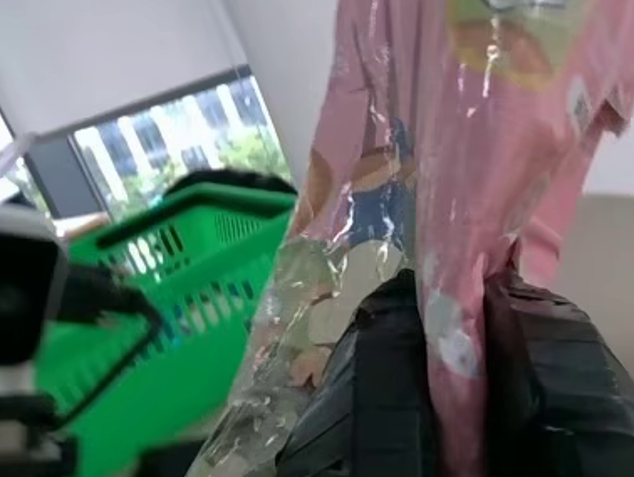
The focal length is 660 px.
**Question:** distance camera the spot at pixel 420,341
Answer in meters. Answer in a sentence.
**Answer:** Relative to the camera, the spot at pixel 420,341 sits at a depth of 0.067 m.

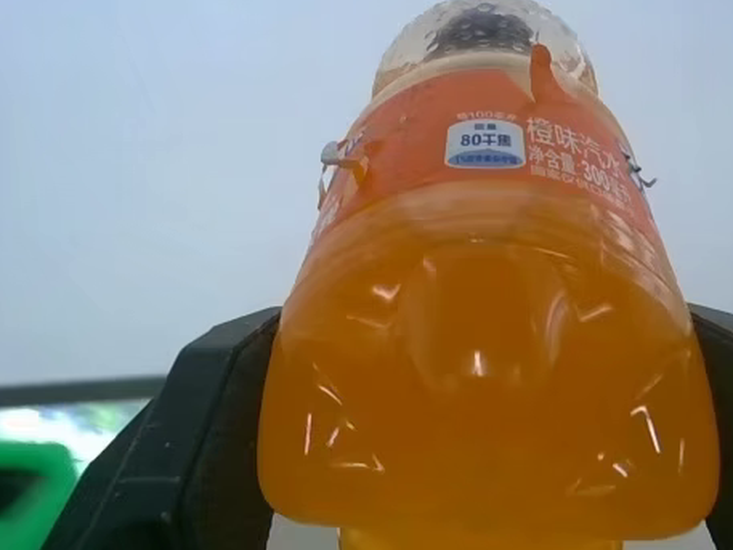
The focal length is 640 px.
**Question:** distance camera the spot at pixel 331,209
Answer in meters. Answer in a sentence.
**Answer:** Relative to the camera, the spot at pixel 331,209 sits at a depth of 0.096 m.

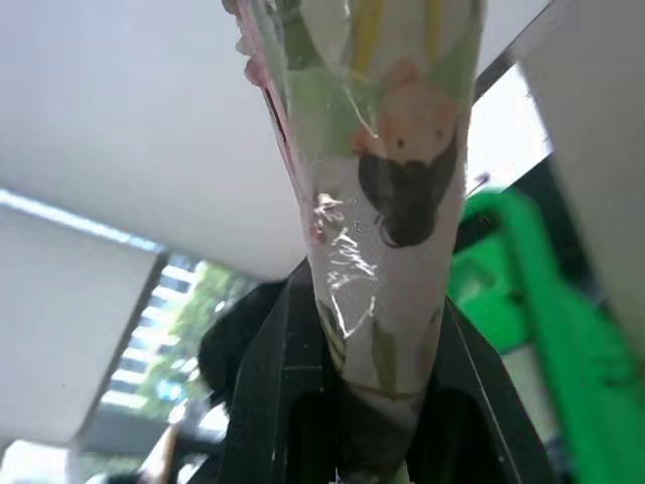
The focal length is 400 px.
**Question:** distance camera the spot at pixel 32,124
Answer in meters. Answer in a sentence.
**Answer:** Relative to the camera, the spot at pixel 32,124 sits at a depth of 0.776 m.

